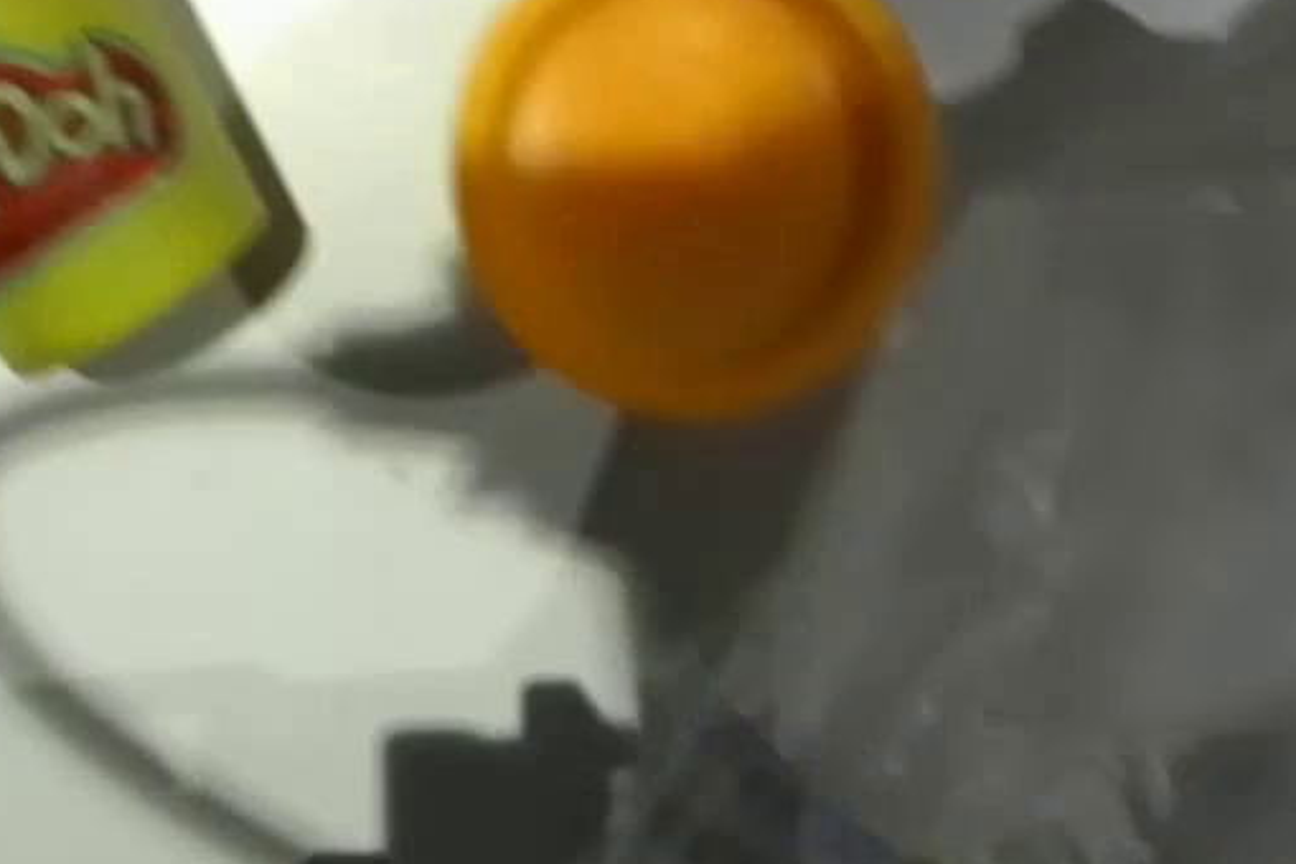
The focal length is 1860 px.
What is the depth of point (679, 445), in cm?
26.0
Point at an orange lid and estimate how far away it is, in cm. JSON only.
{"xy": [700, 141], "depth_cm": 19.7}
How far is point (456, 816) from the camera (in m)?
0.277
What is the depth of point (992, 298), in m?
0.217
